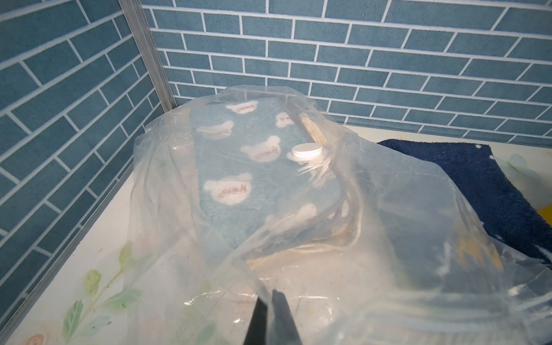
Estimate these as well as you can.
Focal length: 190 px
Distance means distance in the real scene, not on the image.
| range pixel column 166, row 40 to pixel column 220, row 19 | 15.3 cm |
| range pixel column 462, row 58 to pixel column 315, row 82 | 31.4 cm |
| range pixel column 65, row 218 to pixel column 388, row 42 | 73.8 cm |
